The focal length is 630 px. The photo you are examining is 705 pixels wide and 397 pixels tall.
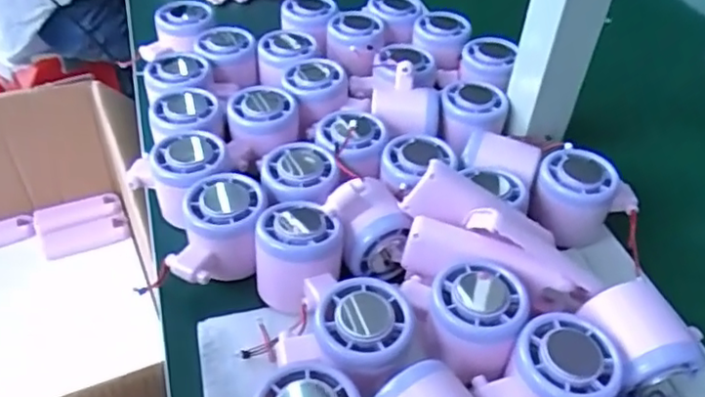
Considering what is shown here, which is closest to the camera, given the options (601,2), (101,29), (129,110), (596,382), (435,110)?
(596,382)

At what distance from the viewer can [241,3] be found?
753mm

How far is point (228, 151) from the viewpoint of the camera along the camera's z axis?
486mm

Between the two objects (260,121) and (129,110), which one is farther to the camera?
(129,110)

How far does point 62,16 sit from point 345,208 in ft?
2.907

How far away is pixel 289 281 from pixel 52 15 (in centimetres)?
90.9

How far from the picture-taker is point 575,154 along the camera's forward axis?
47.5cm

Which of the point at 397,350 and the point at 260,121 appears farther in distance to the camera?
the point at 260,121

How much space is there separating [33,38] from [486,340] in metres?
1.082

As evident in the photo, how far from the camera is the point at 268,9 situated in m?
0.776

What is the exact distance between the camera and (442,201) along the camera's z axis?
40.7 centimetres

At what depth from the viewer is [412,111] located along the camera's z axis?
51.2cm

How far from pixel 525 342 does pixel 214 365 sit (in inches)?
7.38

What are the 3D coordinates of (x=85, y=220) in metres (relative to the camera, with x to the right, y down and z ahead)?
(-0.348, 0.029, 0.820)

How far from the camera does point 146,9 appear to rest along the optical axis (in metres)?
1.008

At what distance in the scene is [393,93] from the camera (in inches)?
20.73

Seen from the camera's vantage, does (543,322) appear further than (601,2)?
No

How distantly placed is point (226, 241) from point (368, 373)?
0.134 metres

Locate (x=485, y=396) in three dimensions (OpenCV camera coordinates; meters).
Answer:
(0.073, 0.108, 0.342)

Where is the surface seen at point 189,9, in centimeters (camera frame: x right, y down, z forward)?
(-15.5, -18.0, 59.8)

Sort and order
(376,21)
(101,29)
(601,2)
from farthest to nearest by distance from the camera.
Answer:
(101,29) > (376,21) > (601,2)

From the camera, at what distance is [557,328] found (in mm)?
346

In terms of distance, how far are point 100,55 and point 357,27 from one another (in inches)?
28.37
